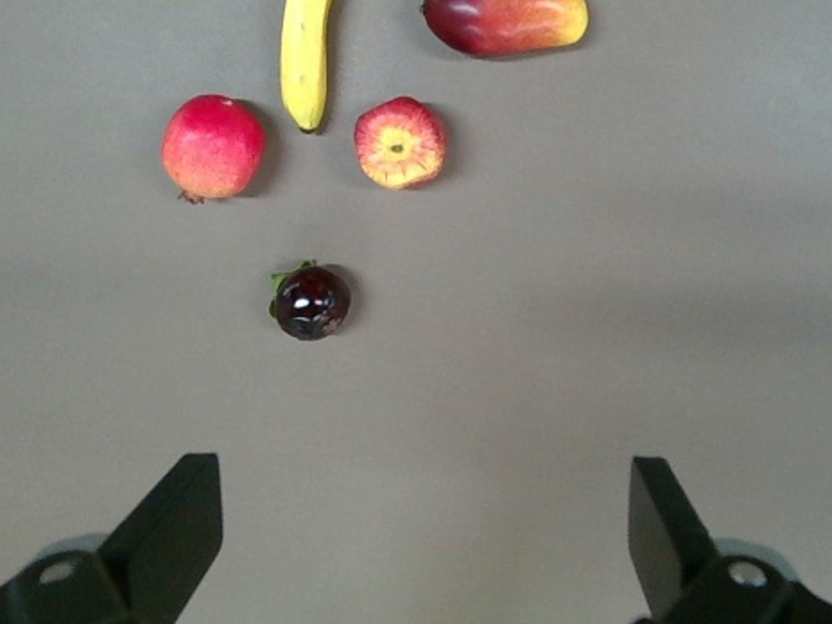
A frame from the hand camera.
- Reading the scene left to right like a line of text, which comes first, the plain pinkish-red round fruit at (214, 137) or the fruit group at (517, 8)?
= the plain pinkish-red round fruit
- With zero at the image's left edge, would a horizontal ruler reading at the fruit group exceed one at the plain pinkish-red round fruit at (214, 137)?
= yes
